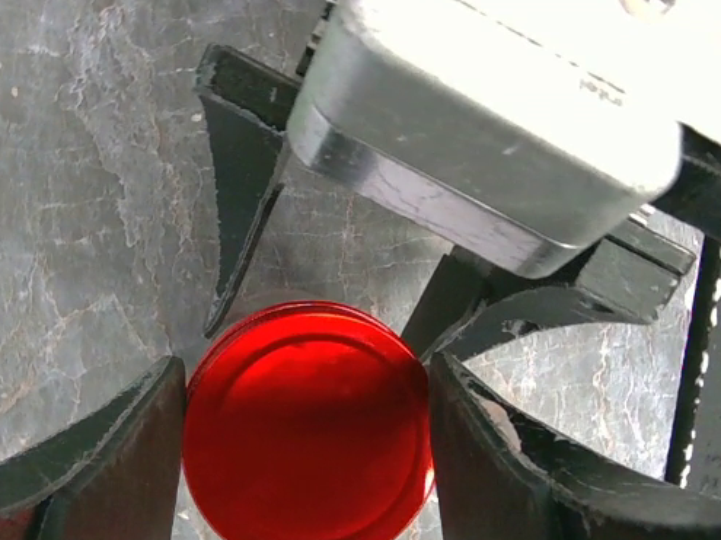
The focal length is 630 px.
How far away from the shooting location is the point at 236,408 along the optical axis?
0.463 ft

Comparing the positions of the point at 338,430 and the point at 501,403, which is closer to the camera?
the point at 501,403

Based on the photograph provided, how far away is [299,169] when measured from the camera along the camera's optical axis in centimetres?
26.3

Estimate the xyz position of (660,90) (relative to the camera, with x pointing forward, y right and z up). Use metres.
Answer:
(0.069, 0.031, 0.019)

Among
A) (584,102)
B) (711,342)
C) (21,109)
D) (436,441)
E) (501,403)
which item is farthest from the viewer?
(711,342)

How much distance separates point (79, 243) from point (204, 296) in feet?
0.182

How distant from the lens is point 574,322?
6.35 inches

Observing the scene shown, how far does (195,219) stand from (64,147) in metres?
0.060

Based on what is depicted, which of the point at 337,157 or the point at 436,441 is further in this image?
the point at 436,441

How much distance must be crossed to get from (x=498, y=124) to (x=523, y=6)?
0.012 m

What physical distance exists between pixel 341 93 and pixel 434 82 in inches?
0.42

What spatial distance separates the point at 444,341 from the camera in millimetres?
186

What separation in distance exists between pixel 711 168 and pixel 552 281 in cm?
6.9

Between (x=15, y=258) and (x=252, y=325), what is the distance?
0.519 ft

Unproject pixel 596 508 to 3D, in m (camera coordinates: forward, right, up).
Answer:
(0.063, 0.023, -0.024)

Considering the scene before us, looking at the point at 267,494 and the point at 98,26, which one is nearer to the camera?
the point at 267,494

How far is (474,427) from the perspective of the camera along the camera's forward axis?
102mm

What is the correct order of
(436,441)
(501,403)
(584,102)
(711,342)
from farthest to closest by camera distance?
(711,342) > (436,441) > (501,403) > (584,102)

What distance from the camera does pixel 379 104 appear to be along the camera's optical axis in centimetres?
7.0

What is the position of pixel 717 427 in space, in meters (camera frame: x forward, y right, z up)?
(0.292, 0.160, -0.071)

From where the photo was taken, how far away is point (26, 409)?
0.251m

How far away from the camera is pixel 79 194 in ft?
0.823

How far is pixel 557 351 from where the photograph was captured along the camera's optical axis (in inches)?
11.07
